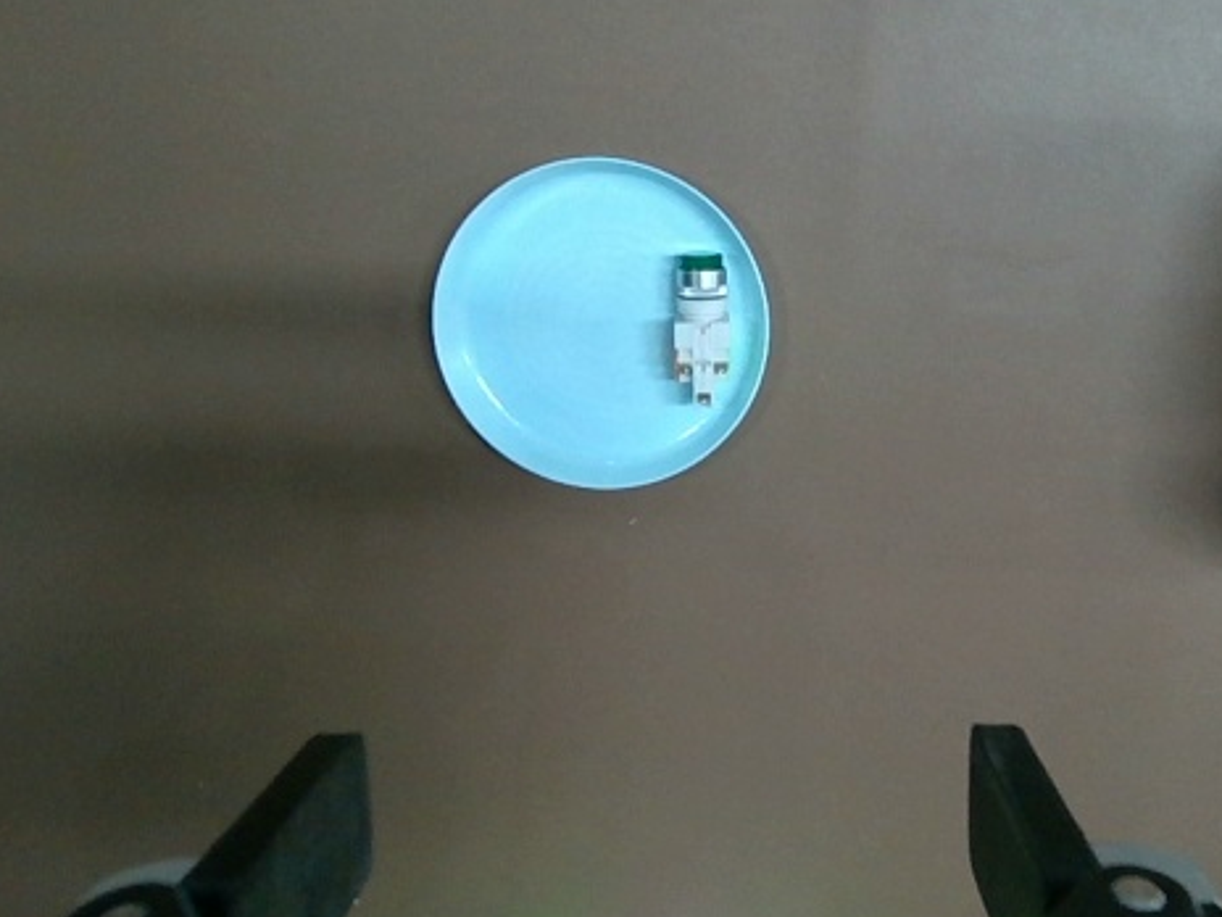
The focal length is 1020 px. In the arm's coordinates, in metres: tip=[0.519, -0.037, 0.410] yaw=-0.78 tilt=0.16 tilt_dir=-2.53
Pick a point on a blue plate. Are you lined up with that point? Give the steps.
Blue plate: pixel (551, 304)
Spot straight below the gripper: (739, 299)
Gap right in the picture ≈ -0.106 m
Gap up in the picture ≈ -0.002 m
Picture right, in the arm's axes = (cos(yaw), sin(yaw)) = (cos(-0.78), sin(-0.78)) = (0.711, -0.703)
Picture up, in the arm's axes = (-sin(yaw), cos(yaw)) = (0.703, 0.711)
Move = gap right × picture right + gap up × picture up = -0.106 × (0.711, -0.703) + (-0.002) × (0.703, 0.711) = (-0.077, 0.073) m
New position = tip + move = (0.519, -0.037) + (-0.077, 0.073) = (0.442, 0.036) m
Length of the move = √((-0.077)² + 0.073²) = 0.106 m
Lined up (within 0.02 m)? 0.106 ≥ 0.02, so no
